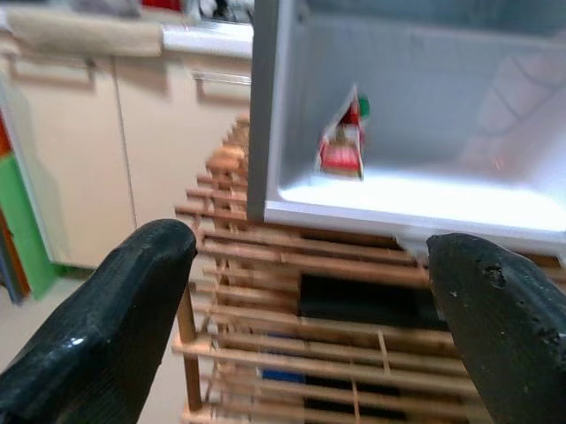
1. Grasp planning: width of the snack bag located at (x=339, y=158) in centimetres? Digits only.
5.0
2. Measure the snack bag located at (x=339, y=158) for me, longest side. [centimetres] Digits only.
11.0
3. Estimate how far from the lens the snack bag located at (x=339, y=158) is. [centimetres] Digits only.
46.5
